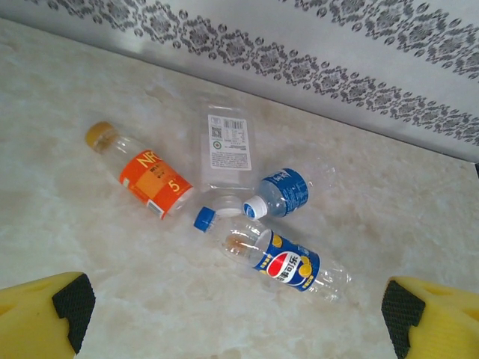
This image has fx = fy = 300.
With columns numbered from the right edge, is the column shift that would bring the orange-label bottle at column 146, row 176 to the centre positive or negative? Negative
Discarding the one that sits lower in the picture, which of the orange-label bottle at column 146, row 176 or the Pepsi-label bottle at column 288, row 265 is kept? The orange-label bottle
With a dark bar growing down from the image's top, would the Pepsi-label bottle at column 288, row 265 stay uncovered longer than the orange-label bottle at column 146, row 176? Yes
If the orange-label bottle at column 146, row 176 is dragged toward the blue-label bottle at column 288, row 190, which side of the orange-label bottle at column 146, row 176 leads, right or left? Right
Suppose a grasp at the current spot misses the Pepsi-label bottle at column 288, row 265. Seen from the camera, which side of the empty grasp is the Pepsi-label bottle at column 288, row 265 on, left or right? Right
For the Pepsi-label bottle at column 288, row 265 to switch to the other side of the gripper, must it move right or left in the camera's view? Left
